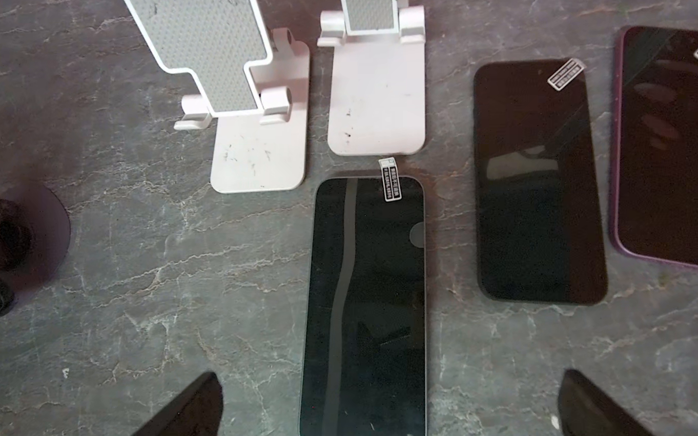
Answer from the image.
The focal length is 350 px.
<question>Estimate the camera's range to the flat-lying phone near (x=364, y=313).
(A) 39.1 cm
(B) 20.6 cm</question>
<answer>(B)</answer>
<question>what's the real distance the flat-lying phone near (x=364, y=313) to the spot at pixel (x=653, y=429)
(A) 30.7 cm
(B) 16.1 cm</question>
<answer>(B)</answer>
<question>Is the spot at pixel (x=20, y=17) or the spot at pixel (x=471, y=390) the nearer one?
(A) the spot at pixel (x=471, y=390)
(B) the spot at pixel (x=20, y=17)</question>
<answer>(A)</answer>
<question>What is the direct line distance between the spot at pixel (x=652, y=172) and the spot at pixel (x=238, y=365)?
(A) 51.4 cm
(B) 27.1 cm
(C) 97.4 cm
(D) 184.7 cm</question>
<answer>(B)</answer>
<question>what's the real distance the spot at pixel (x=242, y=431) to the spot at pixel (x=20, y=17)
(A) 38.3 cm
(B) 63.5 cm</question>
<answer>(A)</answer>
